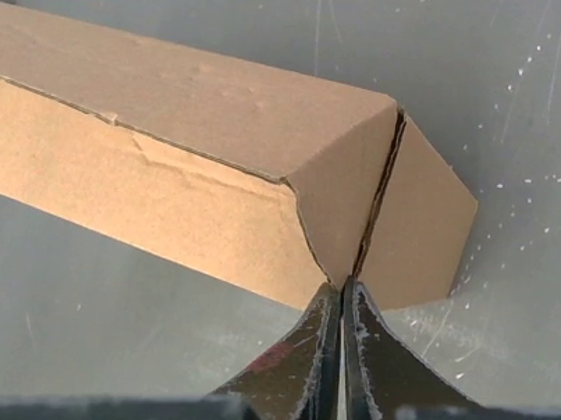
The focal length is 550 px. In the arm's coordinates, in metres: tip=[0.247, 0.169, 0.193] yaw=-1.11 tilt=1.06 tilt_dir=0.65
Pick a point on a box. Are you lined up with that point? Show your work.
Box: at (272, 180)
Going straight down, the gripper lands at: (437, 298)
Offset right in the picture: about -0.014 m
Offset up in the picture: about 0.029 m
Picture right, in the arm's axes = (cos(yaw), sin(yaw)) = (cos(-1.11), sin(-1.11)) = (0.445, -0.896)
Picture up, in the arm's axes = (-sin(yaw), cos(yaw)) = (0.896, 0.445)
Move = offset right * picture right + offset up * picture up = -0.014 * (0.445, -0.896) + 0.029 * (0.896, 0.445) = (0.020, 0.025) m
New position = tip + move = (0.247, 0.169) + (0.020, 0.025) = (0.267, 0.194) m
Length of the move = sqrt(0.020^2 + 0.025^2) = 0.032 m
Lined up (within 0.02 m)? 0.032 >= 0.02, so no
